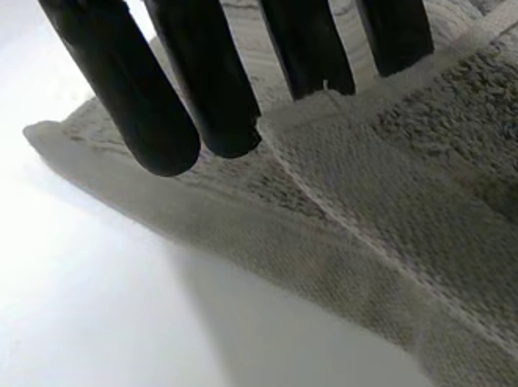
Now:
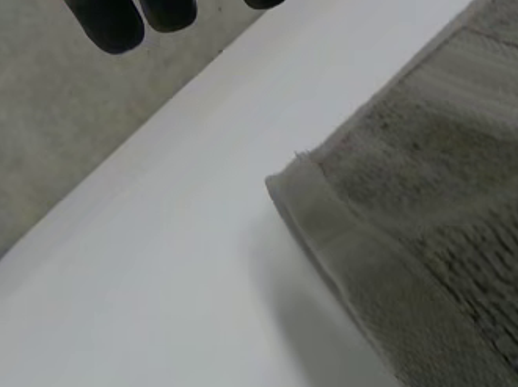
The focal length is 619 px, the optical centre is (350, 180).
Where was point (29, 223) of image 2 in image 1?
out of view
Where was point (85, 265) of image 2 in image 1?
out of view
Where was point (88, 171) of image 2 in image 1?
out of view
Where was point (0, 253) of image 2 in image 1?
out of view
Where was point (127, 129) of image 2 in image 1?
out of view
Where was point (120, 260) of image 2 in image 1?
out of view
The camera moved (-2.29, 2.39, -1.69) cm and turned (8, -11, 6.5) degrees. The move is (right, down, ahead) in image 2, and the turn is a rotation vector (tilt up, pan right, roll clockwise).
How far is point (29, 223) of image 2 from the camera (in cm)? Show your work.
In image 1: out of view, so can't triangulate
Depth by eye ≈ 62.1 cm
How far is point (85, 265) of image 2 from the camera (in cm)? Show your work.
In image 1: out of view, so can't triangulate
Depth by eye ≈ 41.3 cm
